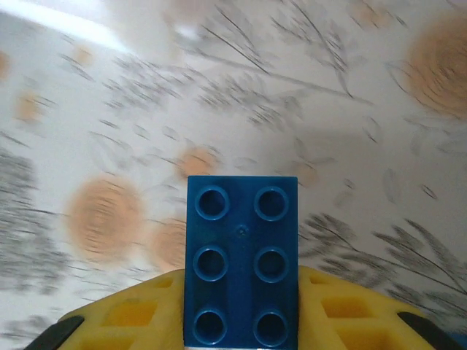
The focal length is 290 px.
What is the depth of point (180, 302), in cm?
7.1
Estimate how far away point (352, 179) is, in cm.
11.8
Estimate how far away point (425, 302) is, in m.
0.108
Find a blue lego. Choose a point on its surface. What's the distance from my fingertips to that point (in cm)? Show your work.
Where the fingertips would meet: at (239, 283), depth ≈ 9.3 cm
Blue lego: at (242, 255), depth ≈ 7.8 cm
Ahead = object depth - fingertip depth = 7.8 - 9.3 = -1.5 cm
Right of the fingertips ≈ 0.1 cm
Down from the fingertips ≈ -1.4 cm
Total distance = √(ahead² + right² + down²) = √((-1.5)² + 0.1² + (-1.4)²) = 2.1 cm
